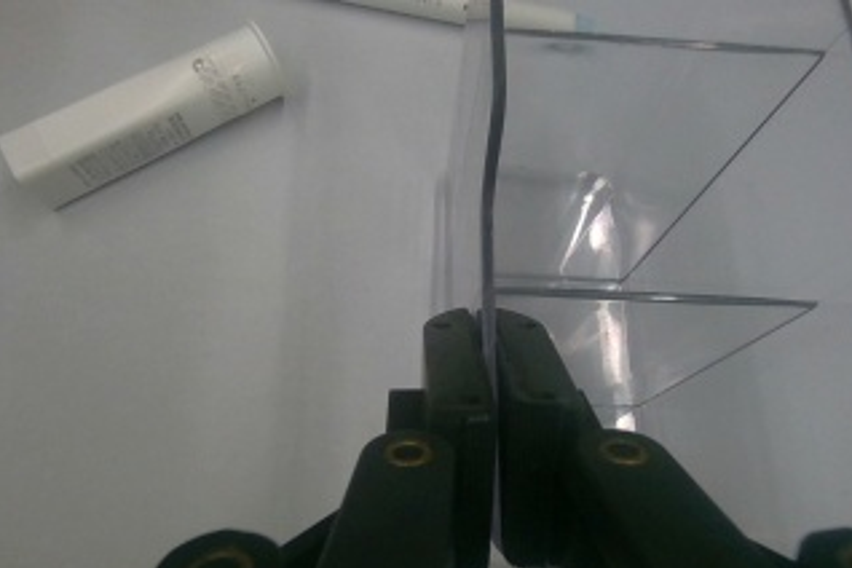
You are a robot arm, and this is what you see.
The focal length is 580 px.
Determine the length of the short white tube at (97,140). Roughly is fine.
I'd guess 87 mm.

